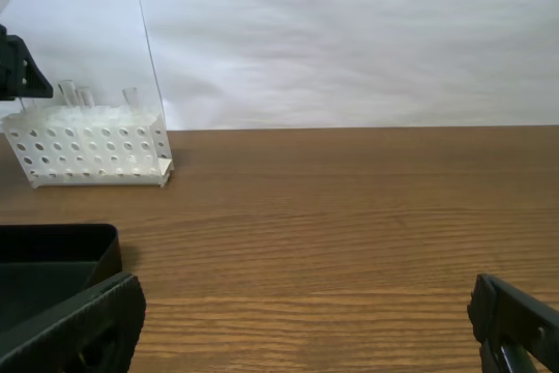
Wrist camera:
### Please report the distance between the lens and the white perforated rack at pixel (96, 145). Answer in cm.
Approximately 41.8 cm.

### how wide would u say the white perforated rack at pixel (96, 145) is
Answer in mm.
Approximately 98 mm.

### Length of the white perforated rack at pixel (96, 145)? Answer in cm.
Approximately 18.7 cm.

